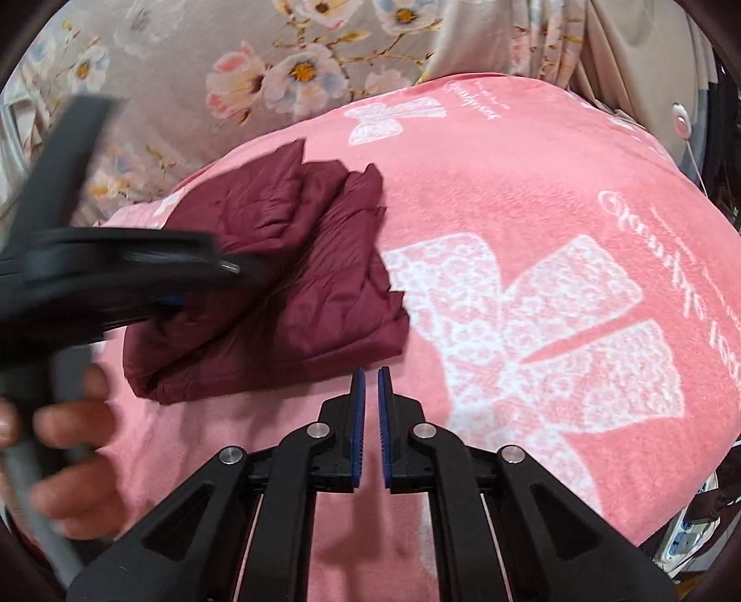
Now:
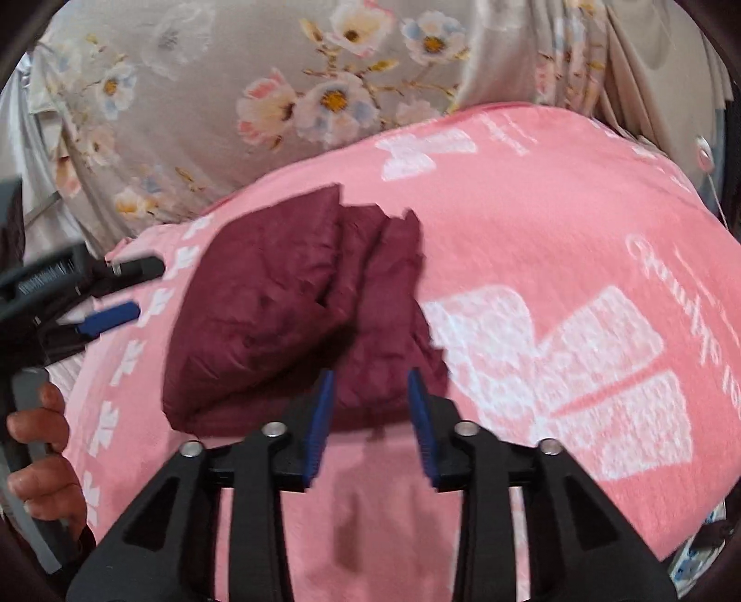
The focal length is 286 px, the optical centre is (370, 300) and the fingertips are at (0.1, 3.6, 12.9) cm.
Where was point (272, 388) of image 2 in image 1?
[225, 340]
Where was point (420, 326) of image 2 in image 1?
[377, 269]
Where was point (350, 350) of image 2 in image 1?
[301, 294]
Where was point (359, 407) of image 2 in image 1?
[310, 352]
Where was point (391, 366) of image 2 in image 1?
[344, 308]
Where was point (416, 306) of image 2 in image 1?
[374, 253]
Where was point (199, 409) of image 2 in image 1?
[160, 371]
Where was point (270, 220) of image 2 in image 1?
[235, 182]
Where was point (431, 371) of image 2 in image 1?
[389, 315]
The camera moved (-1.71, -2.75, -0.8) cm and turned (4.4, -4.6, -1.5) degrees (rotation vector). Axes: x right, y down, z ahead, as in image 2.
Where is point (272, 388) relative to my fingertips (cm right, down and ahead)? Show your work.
In image 1: (225, 340)
Lens distortion: too large to triangulate
Estimated depth ≈ 21.5 cm
Right of the camera ≈ -7.9 cm
Down from the camera ≈ 7.2 cm
Offset = (right, down, depth) - fingertips = (-7.9, 7.2, 21.5) - (0.1, 3.6, 12.9) = (-8.0, 3.6, 8.6) cm
If I closed now, would that point be between the fingertips? no
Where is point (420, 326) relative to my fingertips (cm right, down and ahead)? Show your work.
In image 1: (377, 269)
Lens distortion: small
Corrected for the turn = (377, 269) rotated by (-4.4, 4.6, 1.5) degrees = (401, 291)
Disparity in y = 291 - 326 = -35 px
Pixels from centre = 291 - 300 = -9 px
Depth = (focal length × move down - pixels from centre × move ahead) / disparity = (286 × (-2.75) - (-9) × (-0.8)) / (-35) = (-786.5 - 7.2) / (-35) = -793.7 / (-35) = 22.7 cm
Right of the camera = (x - centre x) × depth / focal length = (420 - 370) × 22.7 / 286 = 4.0 cm
Down from the camera = (y - centre y) × depth / focal length = (326 - 300) × 22.7 / 286 = 2.1 cm
Offset = (right, down, depth) - fingertips = (4.0, 2.1, 22.7) - (0.1, 3.6, 12.9) = (3.9, -1.5, 9.8) cm
If I closed now, would that point be between the fingertips? no
